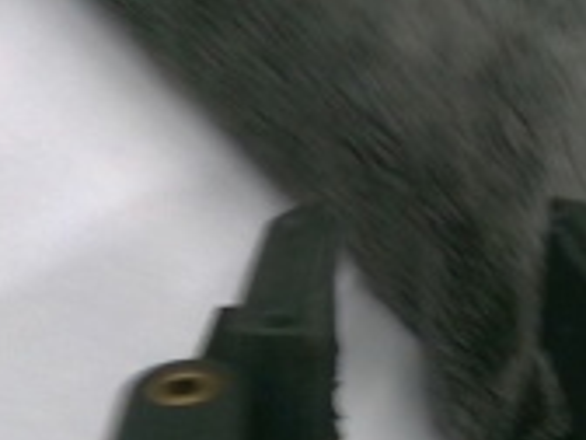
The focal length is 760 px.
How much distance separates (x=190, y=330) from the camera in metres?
0.13

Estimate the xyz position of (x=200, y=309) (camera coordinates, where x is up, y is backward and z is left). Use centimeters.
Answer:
(-1.6, -13.5, 1.6)

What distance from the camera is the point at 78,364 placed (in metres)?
0.13

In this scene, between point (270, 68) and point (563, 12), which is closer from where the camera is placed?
point (270, 68)

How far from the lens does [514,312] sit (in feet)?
0.36

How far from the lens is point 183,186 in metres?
0.14

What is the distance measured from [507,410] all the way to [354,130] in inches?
1.99

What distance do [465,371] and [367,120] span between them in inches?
1.73

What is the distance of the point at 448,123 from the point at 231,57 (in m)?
0.04

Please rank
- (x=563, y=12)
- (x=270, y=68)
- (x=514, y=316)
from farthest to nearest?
(x=563, y=12) → (x=270, y=68) → (x=514, y=316)

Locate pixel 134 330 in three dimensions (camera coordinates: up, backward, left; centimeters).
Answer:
(-1.9, -13.3, 2.7)

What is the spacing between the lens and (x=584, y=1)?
156mm

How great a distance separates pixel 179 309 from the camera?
5.32 inches

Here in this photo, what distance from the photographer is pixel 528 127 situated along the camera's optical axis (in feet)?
0.43

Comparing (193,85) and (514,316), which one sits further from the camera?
(193,85)

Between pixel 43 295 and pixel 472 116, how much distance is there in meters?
0.08

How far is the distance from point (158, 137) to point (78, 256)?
25 mm

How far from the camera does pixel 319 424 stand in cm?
7.3

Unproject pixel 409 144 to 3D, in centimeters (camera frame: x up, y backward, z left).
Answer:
(1.2, -12.3, -1.9)

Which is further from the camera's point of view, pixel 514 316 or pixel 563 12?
pixel 563 12

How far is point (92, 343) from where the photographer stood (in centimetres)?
13.1

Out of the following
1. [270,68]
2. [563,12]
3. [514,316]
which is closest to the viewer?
[514,316]

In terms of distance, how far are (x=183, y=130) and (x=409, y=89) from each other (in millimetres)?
40
